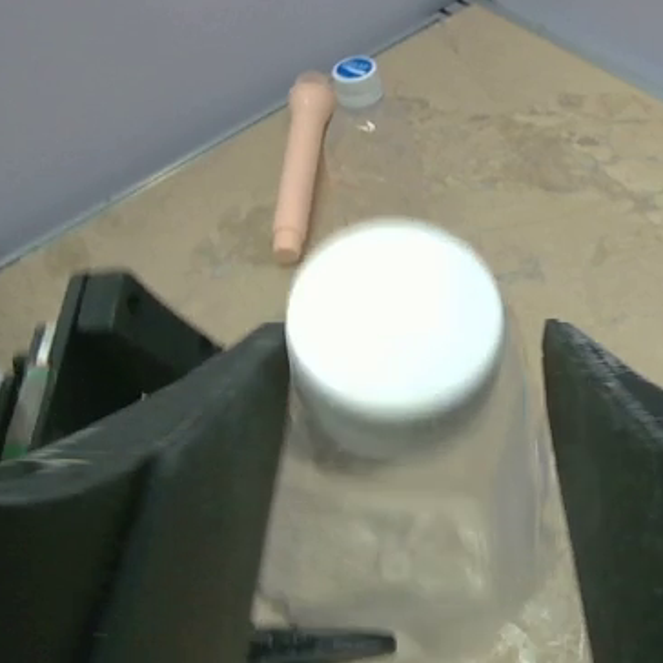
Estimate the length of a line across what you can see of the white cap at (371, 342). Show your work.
Actual size ≈ 4.0 cm
Opposite edges: (294, 381), (494, 281)
Apparent size = √((494 - 294)² + (381 - 281)²) = 224 px
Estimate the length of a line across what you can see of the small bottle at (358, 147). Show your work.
Actual size ≈ 9.4 cm
Opposite edges: (325, 147), (416, 147)
Apparent size = 416 - 325 = 91 px
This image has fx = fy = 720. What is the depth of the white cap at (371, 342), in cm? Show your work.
Distance from the camera = focal length · actual size / apparent size = 720 · 4.0 / 224 = 12.9 cm
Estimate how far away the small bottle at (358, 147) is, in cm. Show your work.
Distance from the camera = focal length · actual size / apparent size = 720 · 9.4 / 91 = 74.4 cm
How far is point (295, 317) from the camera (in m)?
0.125
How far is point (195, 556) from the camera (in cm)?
8.9
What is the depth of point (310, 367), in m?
0.119
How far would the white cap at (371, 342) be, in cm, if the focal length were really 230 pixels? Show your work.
Distance from the camera = focal length · actual size / apparent size = 230 · 4.0 / 224 = 4.1 cm
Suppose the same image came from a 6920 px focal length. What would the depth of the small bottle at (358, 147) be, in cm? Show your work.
Distance from the camera = focal length · actual size / apparent size = 6920 · 9.4 / 91 = 714.8 cm
